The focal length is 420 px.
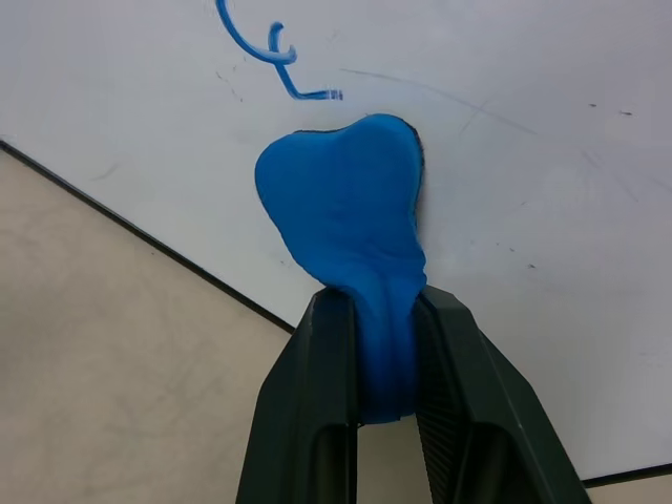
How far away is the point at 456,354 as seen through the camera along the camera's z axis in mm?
67

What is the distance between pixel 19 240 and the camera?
13.9 cm

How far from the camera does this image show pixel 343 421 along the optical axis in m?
0.059

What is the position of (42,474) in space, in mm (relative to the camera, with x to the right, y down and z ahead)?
(-84, 65, 119)

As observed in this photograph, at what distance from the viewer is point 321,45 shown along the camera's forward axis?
3.57 inches

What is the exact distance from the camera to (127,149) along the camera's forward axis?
12.7 centimetres

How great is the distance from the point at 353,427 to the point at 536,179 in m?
0.065

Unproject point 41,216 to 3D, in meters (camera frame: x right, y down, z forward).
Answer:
(-0.102, -0.012, 0.144)

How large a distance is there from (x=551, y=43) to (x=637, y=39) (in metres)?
0.014

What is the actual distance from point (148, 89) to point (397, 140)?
0.072 metres

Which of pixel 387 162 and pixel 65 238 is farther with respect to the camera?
pixel 65 238

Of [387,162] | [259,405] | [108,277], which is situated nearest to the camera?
[259,405]

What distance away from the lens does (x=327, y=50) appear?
0.299 ft

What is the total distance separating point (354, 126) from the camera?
0.087 metres

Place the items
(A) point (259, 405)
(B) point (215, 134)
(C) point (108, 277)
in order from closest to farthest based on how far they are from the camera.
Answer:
(A) point (259, 405) < (B) point (215, 134) < (C) point (108, 277)

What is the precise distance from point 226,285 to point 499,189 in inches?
3.85

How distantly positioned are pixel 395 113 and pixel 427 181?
0.057ft

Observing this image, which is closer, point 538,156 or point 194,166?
point 538,156

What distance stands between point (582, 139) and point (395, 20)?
0.045 meters

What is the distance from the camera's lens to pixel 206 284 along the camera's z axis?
0.494 ft

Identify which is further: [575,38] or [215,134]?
[215,134]

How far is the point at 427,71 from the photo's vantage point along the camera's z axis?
8.6 cm

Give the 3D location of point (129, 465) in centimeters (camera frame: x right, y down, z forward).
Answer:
(-6.2, 6.6, 12.7)
